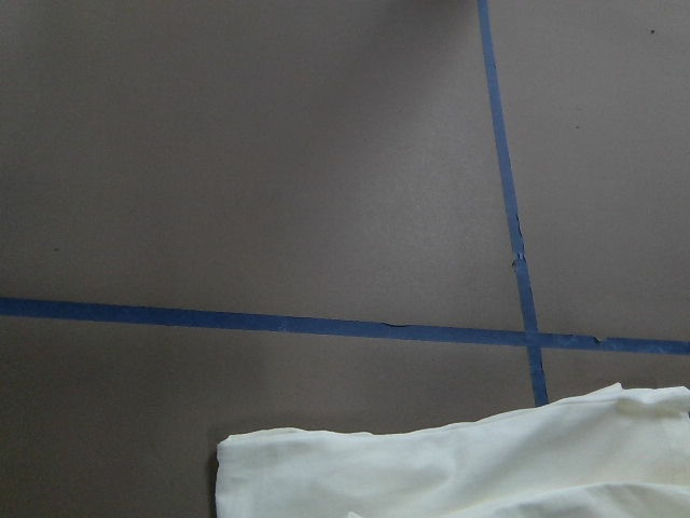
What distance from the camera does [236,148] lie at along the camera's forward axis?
0.346 meters

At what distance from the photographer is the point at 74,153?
1.051ft

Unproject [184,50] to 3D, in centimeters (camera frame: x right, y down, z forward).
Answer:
(-11.9, -15.7, 37.1)

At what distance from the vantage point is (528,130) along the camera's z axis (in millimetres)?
412

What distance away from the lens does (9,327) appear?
0.272m

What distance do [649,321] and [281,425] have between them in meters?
0.272

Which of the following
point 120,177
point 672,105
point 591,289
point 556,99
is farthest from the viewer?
point 672,105

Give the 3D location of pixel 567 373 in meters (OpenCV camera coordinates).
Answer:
(0.146, 0.074, 0.330)

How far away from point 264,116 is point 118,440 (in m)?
0.230

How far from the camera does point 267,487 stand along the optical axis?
263 millimetres

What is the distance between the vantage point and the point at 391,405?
297 millimetres

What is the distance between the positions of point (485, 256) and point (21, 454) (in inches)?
11.80

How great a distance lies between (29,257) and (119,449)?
123 millimetres

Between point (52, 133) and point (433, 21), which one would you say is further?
point (433, 21)

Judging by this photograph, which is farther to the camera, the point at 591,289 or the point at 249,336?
the point at 591,289

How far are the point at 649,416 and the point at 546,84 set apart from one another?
0.918ft

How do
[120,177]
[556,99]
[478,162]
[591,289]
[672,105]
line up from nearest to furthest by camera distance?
[120,177], [591,289], [478,162], [556,99], [672,105]

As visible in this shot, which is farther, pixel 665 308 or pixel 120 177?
pixel 665 308

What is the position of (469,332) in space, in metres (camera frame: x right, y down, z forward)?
(0.081, 0.046, 0.327)

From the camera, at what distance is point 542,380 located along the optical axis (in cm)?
32.4

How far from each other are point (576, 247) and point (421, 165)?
13.1 centimetres

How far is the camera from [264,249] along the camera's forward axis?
1.053ft

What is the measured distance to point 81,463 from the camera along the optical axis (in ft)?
0.834
